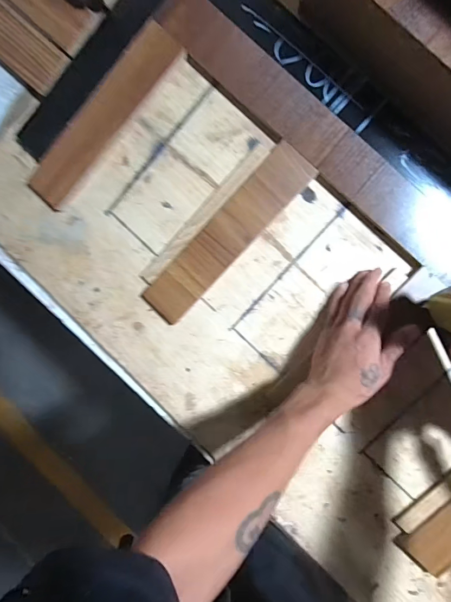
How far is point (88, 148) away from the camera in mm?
505

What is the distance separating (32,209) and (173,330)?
0.268m

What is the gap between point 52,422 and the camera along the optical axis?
4.560 feet

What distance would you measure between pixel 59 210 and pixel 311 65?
383mm

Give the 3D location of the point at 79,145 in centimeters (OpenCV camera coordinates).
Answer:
(-20.1, -21.6, 50.5)

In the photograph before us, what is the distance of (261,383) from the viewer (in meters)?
0.495

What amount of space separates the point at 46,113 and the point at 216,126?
9.34 inches

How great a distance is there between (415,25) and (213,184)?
0.262m

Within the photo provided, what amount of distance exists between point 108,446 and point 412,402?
1183 mm

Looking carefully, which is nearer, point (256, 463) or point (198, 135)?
point (256, 463)

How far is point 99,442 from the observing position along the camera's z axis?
1362mm

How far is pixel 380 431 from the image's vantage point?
48.1 centimetres

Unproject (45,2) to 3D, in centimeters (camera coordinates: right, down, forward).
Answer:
(-24.0, -39.8, 48.8)

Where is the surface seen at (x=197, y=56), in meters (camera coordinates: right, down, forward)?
(-0.037, -0.316, 0.473)

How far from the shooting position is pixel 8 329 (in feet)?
4.842

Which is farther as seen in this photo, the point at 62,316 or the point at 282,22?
the point at 62,316

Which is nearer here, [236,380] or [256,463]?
[256,463]

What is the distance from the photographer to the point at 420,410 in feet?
1.542

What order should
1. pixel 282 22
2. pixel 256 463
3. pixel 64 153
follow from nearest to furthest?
pixel 256 463 → pixel 282 22 → pixel 64 153

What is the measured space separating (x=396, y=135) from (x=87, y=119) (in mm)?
403

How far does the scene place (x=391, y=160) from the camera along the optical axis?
0.439m

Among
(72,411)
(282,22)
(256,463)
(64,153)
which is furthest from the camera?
(72,411)

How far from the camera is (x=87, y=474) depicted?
1373 millimetres
